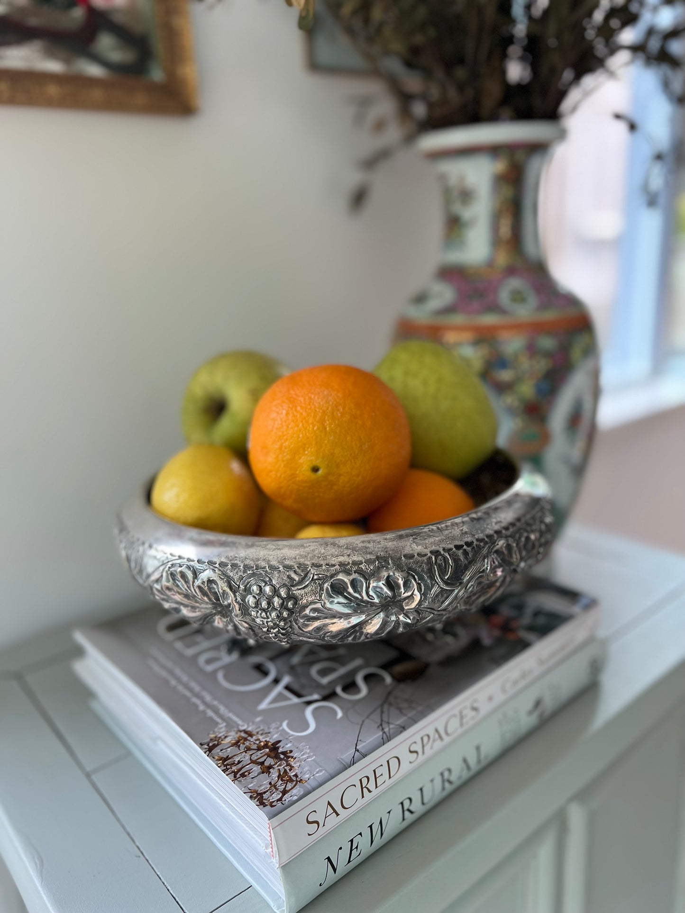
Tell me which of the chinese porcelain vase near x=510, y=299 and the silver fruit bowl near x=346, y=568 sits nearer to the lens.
It looks like the silver fruit bowl is nearer.
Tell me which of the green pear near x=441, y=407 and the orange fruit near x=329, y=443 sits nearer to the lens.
It looks like the orange fruit is nearer.
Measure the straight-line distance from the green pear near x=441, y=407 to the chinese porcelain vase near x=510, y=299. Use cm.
It comes to 17.3 centimetres.
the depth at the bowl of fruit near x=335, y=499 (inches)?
About 18.4 inches from the camera.
